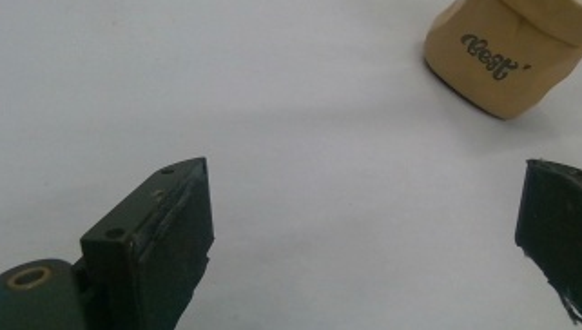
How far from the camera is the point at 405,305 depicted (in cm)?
15.0

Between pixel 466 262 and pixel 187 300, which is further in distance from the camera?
pixel 466 262

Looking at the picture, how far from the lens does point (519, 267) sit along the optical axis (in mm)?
173

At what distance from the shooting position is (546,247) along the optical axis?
8.4cm

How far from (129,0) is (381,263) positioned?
0.620 ft

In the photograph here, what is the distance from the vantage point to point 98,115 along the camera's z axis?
0.173 m

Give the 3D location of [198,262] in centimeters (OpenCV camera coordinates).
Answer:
(-2.1, 2.2, 9.0)

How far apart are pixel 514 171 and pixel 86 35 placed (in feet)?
0.764

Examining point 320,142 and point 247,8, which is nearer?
point 320,142

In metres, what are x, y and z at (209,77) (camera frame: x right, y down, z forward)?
(-0.040, -0.044, 0.200)

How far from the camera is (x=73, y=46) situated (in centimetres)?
19.2

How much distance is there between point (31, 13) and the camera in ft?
0.652

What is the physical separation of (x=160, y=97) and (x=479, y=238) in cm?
16.2

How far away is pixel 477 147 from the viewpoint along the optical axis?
0.216 m

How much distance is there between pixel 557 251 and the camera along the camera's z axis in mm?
81

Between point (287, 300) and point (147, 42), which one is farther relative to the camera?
point (147, 42)

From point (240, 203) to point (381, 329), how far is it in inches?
2.88

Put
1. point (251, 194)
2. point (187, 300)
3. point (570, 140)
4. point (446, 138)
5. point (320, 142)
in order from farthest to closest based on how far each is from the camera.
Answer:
point (570, 140) > point (446, 138) > point (320, 142) > point (251, 194) > point (187, 300)

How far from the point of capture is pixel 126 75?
18.9 centimetres

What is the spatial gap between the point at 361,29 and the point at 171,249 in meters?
0.219

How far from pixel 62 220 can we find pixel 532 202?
14.8 centimetres

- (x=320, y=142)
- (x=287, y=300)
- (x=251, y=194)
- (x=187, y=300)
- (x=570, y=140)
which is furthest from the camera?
(x=570, y=140)

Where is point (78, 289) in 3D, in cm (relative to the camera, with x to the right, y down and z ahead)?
(-3.5, 2.1, 6.8)
